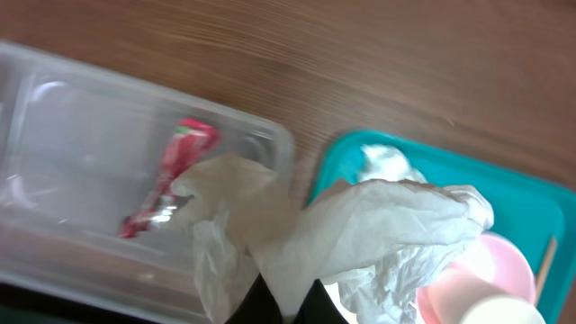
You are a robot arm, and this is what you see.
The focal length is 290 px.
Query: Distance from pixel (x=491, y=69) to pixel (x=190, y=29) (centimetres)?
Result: It comes to 34.2 cm.
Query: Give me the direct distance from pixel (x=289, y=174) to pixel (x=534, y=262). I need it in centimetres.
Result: I get 30.3 cm.
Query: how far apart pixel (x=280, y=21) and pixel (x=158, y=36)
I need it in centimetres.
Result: ~13.8 cm
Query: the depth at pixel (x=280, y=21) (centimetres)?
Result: 32.4 cm from the camera.
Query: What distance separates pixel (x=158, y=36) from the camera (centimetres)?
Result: I'd estimate 32.7 cm.
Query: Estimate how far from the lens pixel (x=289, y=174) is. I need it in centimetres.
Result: Close to 33.5 cm.
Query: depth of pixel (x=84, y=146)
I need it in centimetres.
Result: Looks like 33.2 cm.
